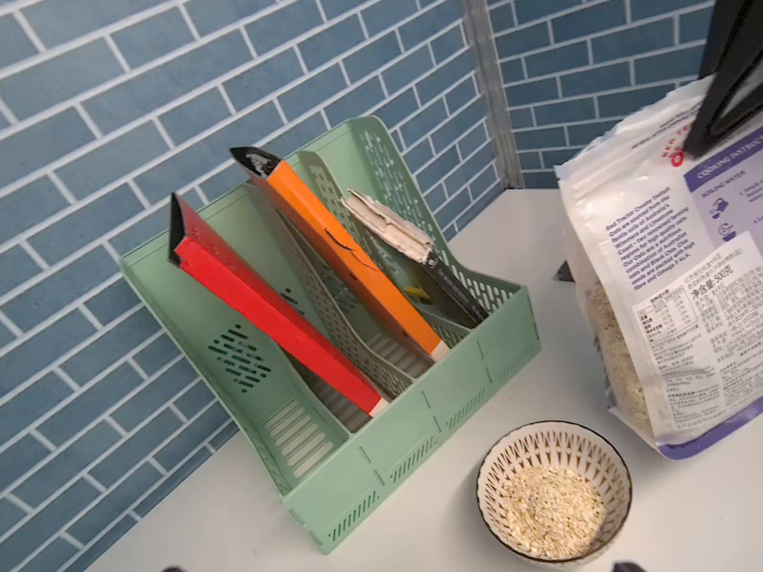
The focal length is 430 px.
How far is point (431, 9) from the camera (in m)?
0.711
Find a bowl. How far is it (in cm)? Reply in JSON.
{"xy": [552, 445], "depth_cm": 36.5}
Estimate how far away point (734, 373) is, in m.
0.273
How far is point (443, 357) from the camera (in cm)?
43.4
